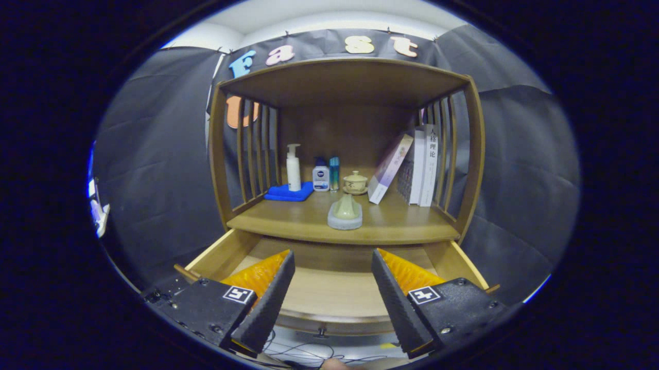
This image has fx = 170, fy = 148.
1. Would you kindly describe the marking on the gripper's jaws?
Each side of the gripper has a square black-and-white marker on it.
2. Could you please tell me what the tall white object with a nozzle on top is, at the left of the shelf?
A pump bottle
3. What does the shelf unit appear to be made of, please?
It appears to be made of wood.
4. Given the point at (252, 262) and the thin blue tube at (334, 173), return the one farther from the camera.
thin blue tube at (334, 173)
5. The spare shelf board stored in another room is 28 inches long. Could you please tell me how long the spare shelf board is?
28 inches
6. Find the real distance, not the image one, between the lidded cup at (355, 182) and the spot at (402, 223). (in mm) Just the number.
236
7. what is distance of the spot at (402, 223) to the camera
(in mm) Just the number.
340
